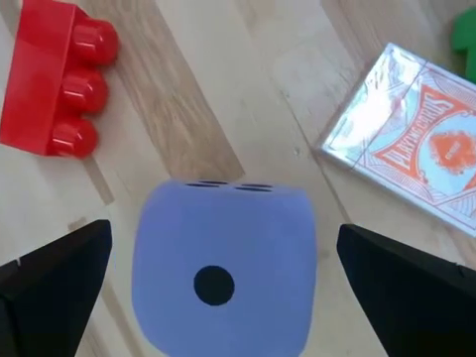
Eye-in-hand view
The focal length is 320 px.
After rotating this photo by 360 degrees, is the white card pack to the right or left of the purple dotted dice located at (x=220, y=264)?
Options: right | left
right
Which way, right or left, is the wrong direction to pan the camera to centre the white card pack?
Options: right | left
left
